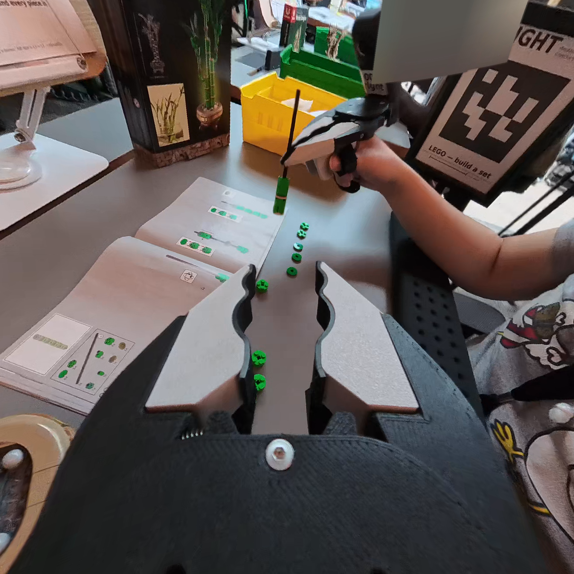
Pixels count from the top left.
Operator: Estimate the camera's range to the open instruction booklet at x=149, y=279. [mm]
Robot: about 285 millimetres
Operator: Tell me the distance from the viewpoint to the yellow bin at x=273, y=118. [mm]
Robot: about 513 millimetres
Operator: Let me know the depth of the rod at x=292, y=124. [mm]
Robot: about 279 millimetres
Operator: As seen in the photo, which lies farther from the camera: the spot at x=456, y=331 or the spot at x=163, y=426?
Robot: the spot at x=456, y=331
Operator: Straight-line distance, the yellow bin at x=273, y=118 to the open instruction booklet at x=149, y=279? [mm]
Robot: about 439 millimetres
